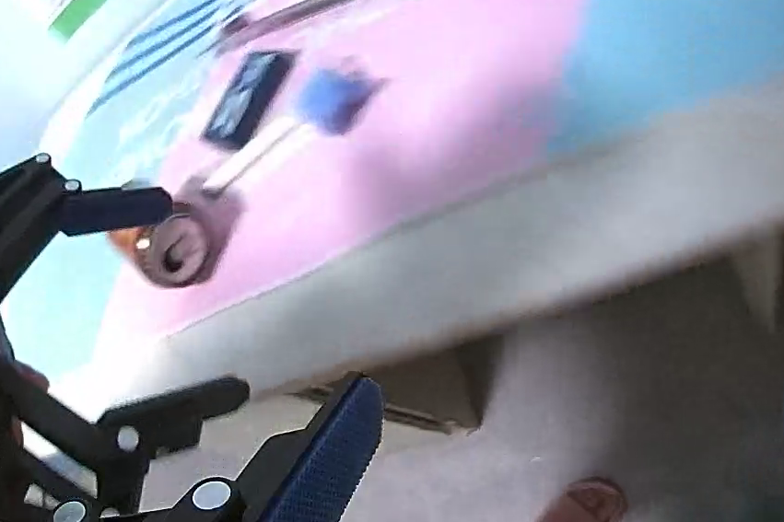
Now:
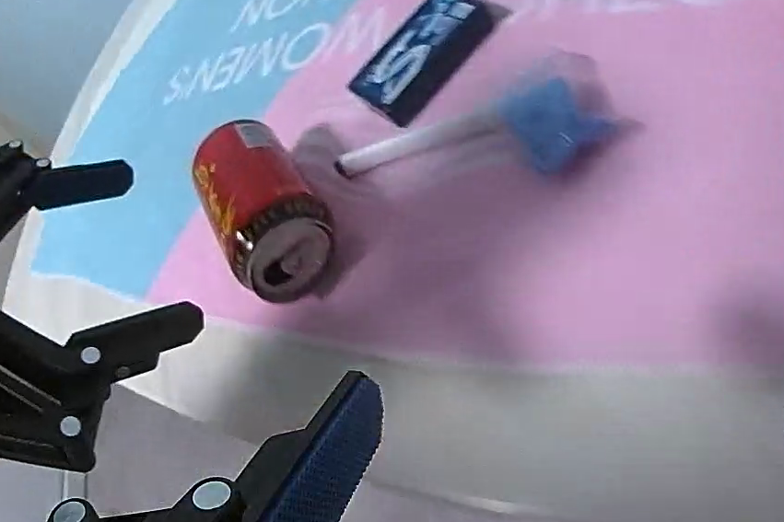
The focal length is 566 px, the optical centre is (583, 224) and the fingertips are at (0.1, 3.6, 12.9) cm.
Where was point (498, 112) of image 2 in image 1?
[299, 112]
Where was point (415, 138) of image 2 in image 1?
[250, 152]
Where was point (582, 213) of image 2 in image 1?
[361, 146]
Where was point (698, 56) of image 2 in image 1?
[421, 24]
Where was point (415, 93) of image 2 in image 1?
[246, 123]
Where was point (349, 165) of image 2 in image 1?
[210, 187]
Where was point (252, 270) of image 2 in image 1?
[154, 263]
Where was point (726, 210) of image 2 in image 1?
[449, 102]
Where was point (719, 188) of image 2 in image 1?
[443, 91]
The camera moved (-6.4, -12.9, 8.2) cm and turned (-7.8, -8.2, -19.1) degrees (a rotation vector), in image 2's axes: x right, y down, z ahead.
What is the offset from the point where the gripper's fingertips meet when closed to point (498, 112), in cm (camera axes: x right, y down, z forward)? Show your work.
Match in image 1: (299, 112)
Lens distortion: too large to triangulate
Depth: about 29.6 cm
Right of the camera: about -4.5 cm
Down from the camera: about -6.0 cm
From the fingertips = (right, down, depth) - fingertips = (-4.5, -6.0, 29.6) - (0.1, 3.6, 12.9) = (-4.6, -9.6, 16.7) cm
Would the fingertips close on that exact spot? no
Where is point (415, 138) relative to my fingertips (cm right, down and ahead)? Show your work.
Match in image 1: (250, 152)
Lens distortion: too large to triangulate
Depth: about 30.7 cm
Right of the camera: about -9.5 cm
Down from the camera: about -4.9 cm
From the fingertips = (right, down, depth) - fingertips = (-9.5, -4.9, 30.7) - (0.1, 3.6, 12.9) = (-9.6, -8.5, 17.8) cm
Would the fingertips close on that exact spot? no
